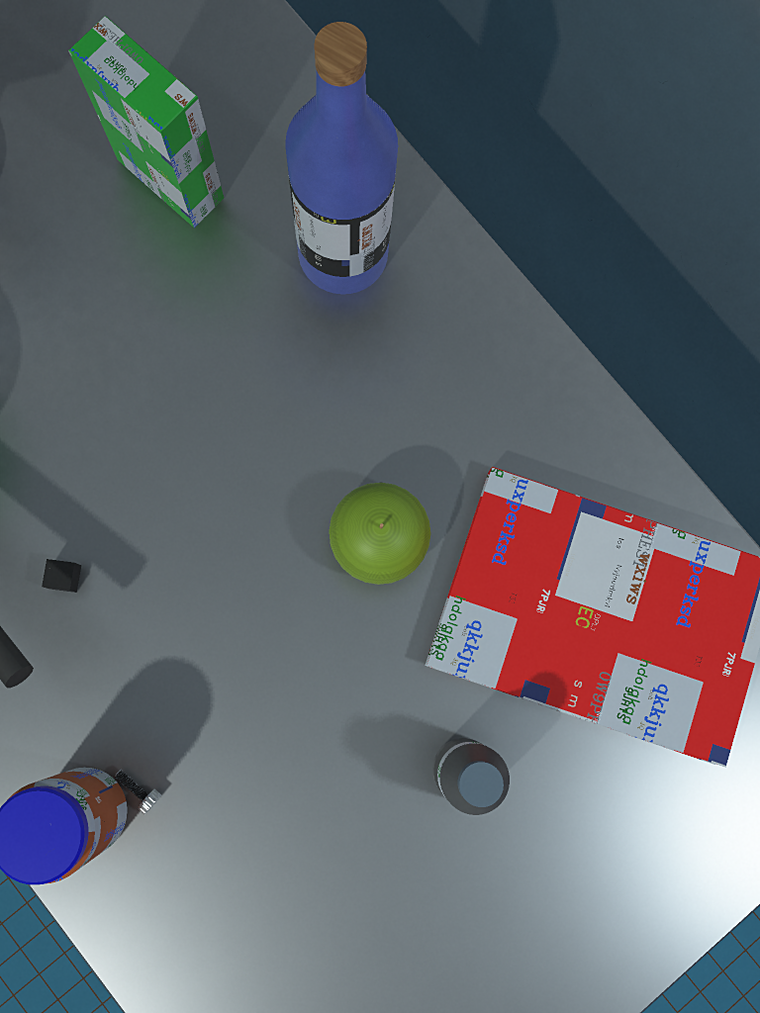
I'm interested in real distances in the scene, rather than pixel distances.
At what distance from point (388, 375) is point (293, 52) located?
300 millimetres

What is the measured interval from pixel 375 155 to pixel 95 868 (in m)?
0.565

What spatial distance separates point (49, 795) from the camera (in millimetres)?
708

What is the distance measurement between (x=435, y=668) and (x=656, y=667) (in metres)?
0.172

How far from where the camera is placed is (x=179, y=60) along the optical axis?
3.059ft

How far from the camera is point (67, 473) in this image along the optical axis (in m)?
0.874

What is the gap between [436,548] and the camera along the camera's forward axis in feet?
2.866

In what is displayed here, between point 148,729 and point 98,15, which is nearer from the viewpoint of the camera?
point 148,729

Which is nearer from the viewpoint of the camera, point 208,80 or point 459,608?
point 459,608

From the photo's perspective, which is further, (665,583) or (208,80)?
(208,80)

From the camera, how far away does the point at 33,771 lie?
83.8 cm

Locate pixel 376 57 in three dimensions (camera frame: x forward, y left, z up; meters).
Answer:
(1.388, 0.004, 0.578)

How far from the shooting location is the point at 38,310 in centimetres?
89.5

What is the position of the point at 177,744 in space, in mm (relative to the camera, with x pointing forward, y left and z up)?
(844, 158, -186)

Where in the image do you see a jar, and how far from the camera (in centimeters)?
(59, 825), 70.5 centimeters

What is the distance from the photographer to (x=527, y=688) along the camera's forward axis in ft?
2.736

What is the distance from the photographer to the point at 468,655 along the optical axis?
2.744ft

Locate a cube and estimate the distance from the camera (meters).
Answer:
[61,576], 0.839 meters

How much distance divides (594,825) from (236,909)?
285 mm
